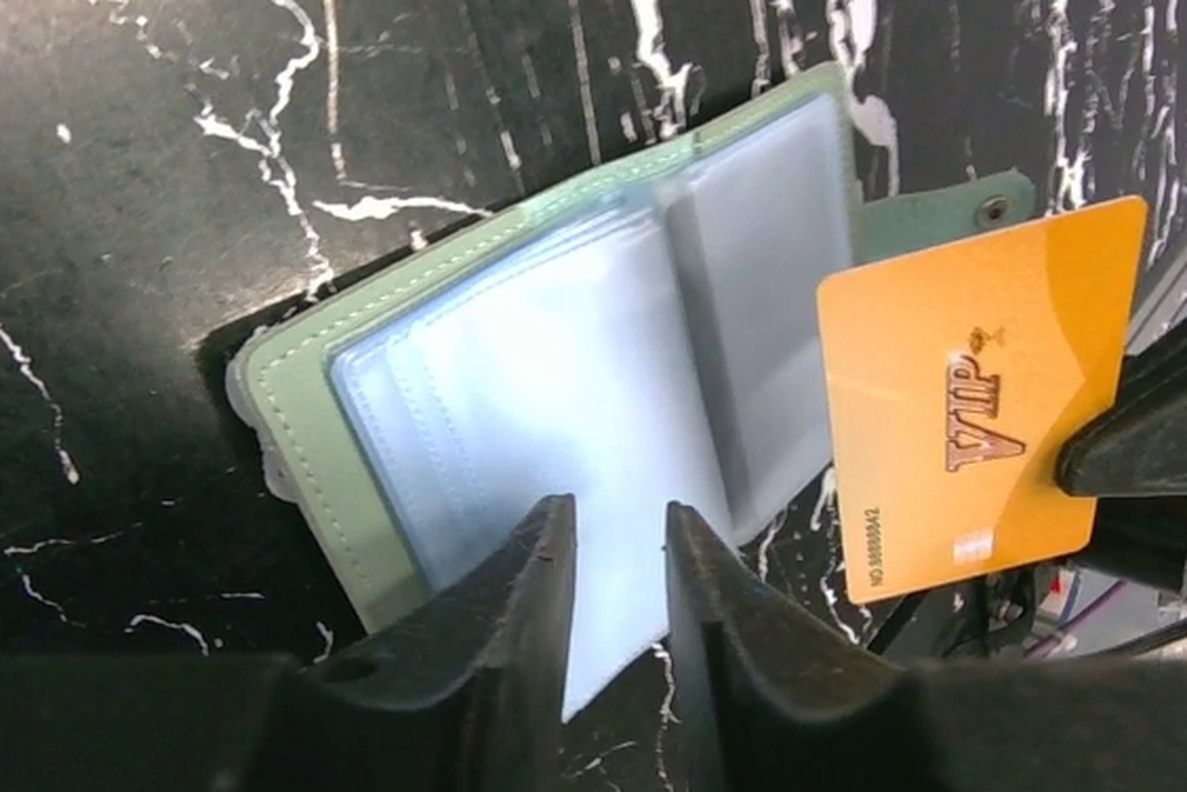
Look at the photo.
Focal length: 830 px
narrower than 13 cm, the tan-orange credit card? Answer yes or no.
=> Yes.
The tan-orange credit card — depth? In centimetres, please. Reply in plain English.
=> Close to 14.4 cm.
